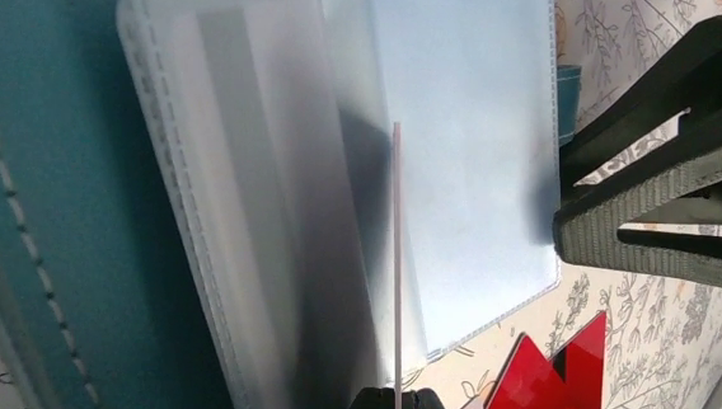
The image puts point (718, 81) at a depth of 15.4 cm.
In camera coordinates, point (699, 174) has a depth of 13.0 cm.
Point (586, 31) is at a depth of 18.5 cm.
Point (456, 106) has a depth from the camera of 12.3 cm.
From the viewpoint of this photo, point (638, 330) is 27.2 cm away.
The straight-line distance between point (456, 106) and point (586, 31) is 9.1 cm.
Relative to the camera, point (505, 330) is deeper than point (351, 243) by 7.6 cm.
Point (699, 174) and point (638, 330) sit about 16.9 cm from each other.
